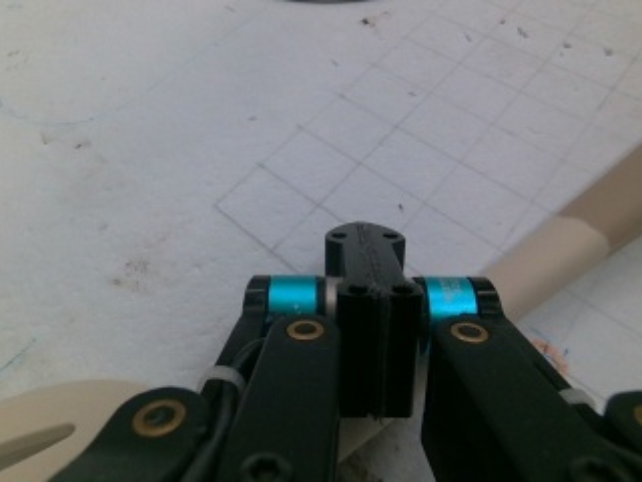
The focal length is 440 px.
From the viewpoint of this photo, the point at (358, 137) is 5.5 inches away.
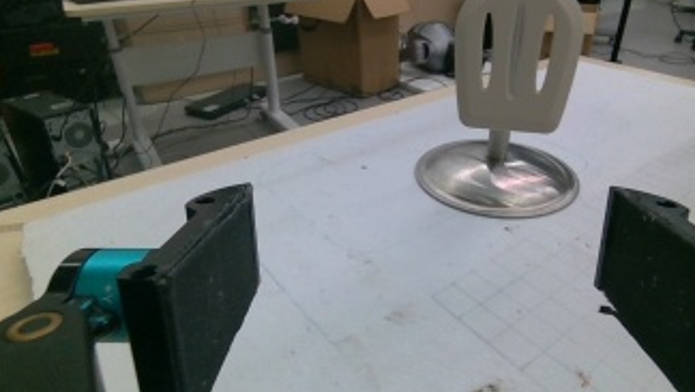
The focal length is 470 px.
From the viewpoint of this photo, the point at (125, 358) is 10.6 inches away.
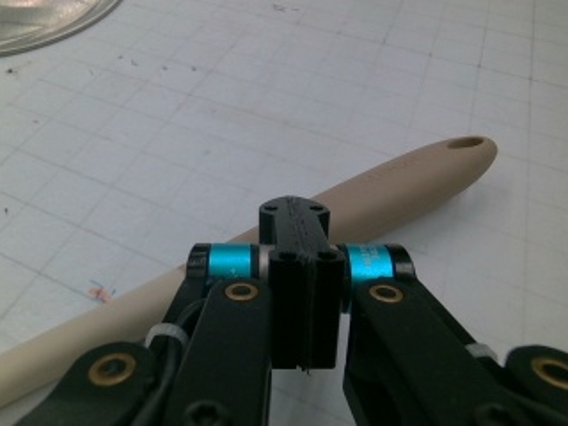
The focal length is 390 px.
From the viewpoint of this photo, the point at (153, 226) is 5.2 inches away.
